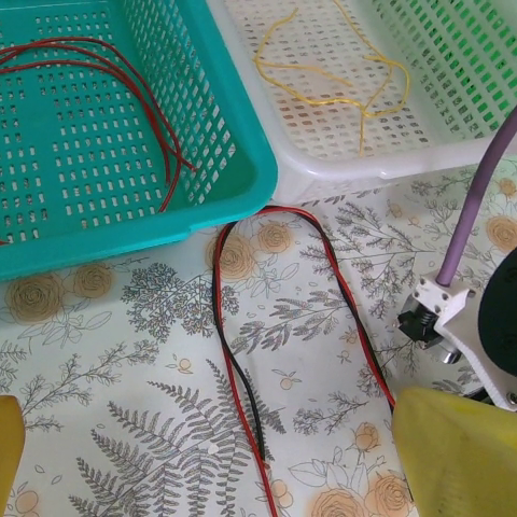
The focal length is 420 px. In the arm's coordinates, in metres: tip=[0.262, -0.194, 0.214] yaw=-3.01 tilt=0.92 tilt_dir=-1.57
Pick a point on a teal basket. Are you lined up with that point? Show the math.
Teal basket: pixel (51, 156)
Where the gripper would land if lowered straight down: (157, 446)
Gap right in the image ≈ -0.094 m
Gap up in the image ≈ 0.215 m
Image right, in the arm's axes = (cos(yaw), sin(yaw)) = (cos(-3.01), sin(-3.01)) = (-0.991, -0.131)
Image up, in the arm's axes = (-sin(yaw), cos(yaw)) = (0.131, -0.991)
Move = gap right * image right + gap up * image up = -0.094 * (-0.991, -0.131) + 0.215 * (0.131, -0.991) = (0.121, -0.201) m
Goal = tip + move = (0.262, -0.194) + (0.121, -0.201) = (0.383, -0.395) m
Length of the move = sqrt(0.121^2 + (-0.201)^2) = 0.235 m
Lined up (within 0.02 m)? 0.235 >= 0.02, so no
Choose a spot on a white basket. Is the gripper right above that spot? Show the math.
White basket: pixel (450, 42)
Where the gripper would land if lowered straight down: (157, 446)
Gap right in the image ≈ 0.256 m
Gap up in the image ≈ 0.337 m
Image right, in the arm's axes = (cos(yaw), sin(yaw)) = (cos(-3.01), sin(-3.01)) = (-0.991, -0.131)
Image up, in the arm's axes = (-sin(yaw), cos(yaw)) = (0.131, -0.991)
Move = gap right * image right + gap up * image up = 0.256 * (-0.991, -0.131) + 0.337 * (0.131, -0.991) = (-0.210, -0.368) m
Goal = tip + move = (0.262, -0.194) + (-0.210, -0.368) = (0.052, -0.562) m
Length of the move = sqrt((-0.210)^2 + (-0.368)^2) = 0.424 m
Lined up (within 0.02 m)? 0.424 >= 0.02, so no
